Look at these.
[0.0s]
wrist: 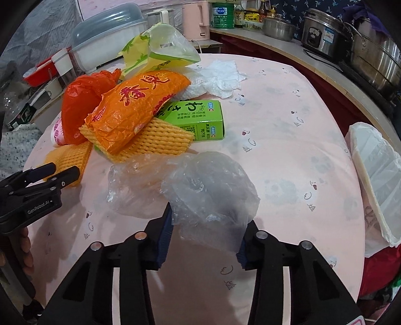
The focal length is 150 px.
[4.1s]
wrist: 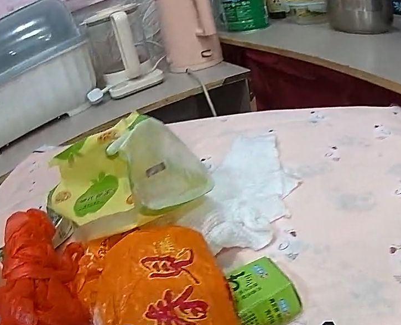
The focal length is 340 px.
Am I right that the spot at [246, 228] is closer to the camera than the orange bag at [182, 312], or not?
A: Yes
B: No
B

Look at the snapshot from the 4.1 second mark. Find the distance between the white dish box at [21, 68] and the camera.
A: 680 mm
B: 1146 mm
A

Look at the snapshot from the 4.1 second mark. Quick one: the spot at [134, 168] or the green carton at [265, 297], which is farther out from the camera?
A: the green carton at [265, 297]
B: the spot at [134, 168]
B

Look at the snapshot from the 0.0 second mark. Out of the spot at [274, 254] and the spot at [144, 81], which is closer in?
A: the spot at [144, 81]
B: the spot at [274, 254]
B

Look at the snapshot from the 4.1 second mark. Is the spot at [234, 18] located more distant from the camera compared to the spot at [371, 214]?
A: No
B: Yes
B

